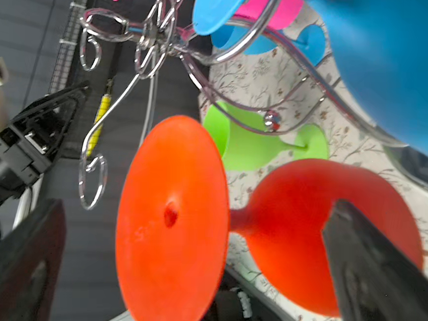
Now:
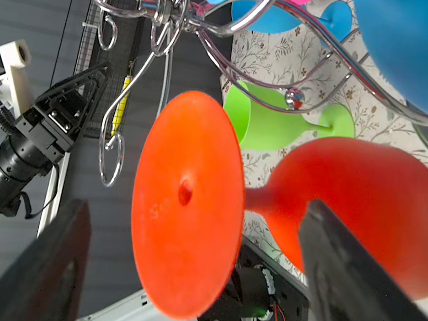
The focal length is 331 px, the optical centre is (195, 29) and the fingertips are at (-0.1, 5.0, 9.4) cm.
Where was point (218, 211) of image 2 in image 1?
[203, 232]
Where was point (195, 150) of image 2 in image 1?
[180, 173]
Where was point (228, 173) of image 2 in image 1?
[214, 194]
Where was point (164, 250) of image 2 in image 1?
[148, 272]
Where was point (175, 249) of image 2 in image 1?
[160, 270]
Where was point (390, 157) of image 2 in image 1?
[360, 178]
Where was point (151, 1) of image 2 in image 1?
[137, 25]
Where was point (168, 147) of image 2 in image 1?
[154, 169]
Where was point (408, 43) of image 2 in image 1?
[376, 72]
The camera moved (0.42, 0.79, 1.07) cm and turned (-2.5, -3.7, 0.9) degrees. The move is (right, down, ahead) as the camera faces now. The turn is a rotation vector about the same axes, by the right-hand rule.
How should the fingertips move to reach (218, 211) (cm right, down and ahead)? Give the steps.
Match in image 1: (203, 232)
Lens distortion: small
Corrected for the turn = (203, 232) rotated by (2.5, 3.7, -0.9) degrees = (227, 213)
Parallax in x = 227 − 218 = 9 px, too small to triangulate
Depth ≈ 11.5 cm
Right of the camera ≈ 0.8 cm
Down from the camera ≈ 5.9 cm
From the fingertips = (right, down, depth) − fingertips = (0.8, 5.9, 11.5) − (-0.1, 5.0, 9.4) = (0.9, 0.9, 2.1) cm
Between the fingers? maybe
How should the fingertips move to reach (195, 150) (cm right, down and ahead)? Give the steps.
Match in image 1: (180, 173)
Lens distortion: small, but non-square pixels can throw off triangulation
Depth ≈ 13.5 cm
Right of the camera ≈ 0.0 cm
Down from the camera ≈ 4.6 cm
From the fingertips = (right, down, depth) − fingertips = (0.0, 4.6, 13.5) − (-0.1, 5.0, 9.4) = (0.1, -0.4, 4.1) cm
Between the fingers? no
